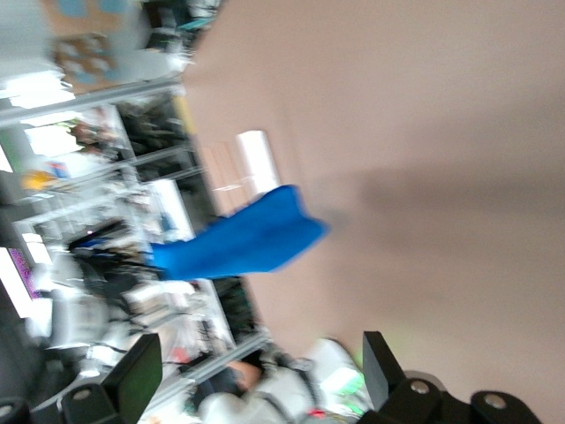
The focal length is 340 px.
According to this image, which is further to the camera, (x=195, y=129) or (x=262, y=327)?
(x=262, y=327)

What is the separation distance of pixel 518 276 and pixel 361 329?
17.22 inches

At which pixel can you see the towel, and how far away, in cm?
(238, 239), 55.5 cm

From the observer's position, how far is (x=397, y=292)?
0.650 m

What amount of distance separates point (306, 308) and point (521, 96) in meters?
0.822

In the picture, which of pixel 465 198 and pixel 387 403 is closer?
pixel 387 403

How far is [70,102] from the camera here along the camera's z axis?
1.202m

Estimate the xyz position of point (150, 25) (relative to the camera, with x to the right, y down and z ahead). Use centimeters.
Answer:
(-45.3, -63.6, 114.4)

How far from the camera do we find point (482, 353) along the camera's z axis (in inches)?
20.63

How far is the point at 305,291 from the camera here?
101.8cm

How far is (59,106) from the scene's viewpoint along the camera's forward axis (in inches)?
46.95

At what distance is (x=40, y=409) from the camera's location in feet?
0.346

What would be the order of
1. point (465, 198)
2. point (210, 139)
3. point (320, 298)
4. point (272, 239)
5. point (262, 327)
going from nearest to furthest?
1. point (465, 198)
2. point (272, 239)
3. point (320, 298)
4. point (210, 139)
5. point (262, 327)

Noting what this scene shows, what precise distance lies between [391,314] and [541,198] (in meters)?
0.387

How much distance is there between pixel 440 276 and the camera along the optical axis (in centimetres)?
54.3

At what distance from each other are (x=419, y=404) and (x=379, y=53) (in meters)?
0.509

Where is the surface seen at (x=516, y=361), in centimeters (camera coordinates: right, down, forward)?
(32.7, 21.0, 47.8)

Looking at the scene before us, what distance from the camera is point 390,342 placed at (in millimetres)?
725
